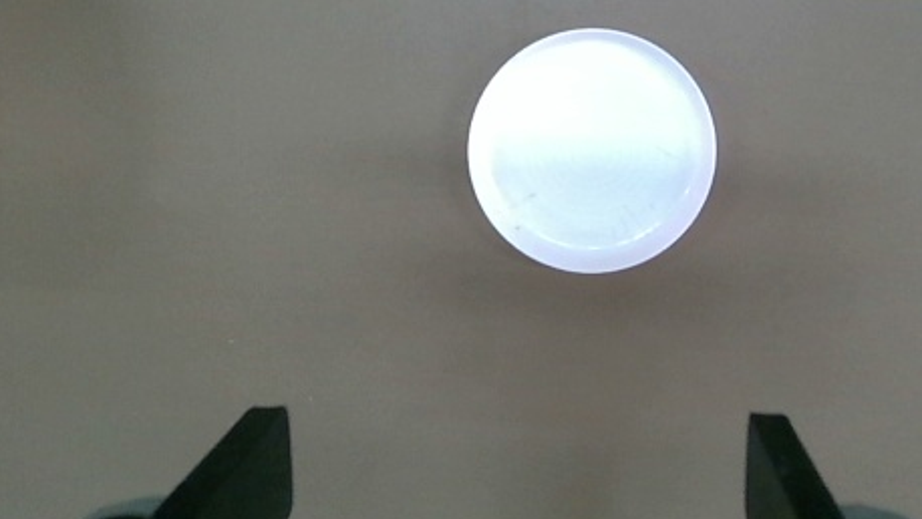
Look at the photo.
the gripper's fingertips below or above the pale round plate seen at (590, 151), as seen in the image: Below.
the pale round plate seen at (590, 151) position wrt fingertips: 3 centimetres right, 1 centimetre up, 44 centimetres forward.
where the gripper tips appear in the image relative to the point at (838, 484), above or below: Above.
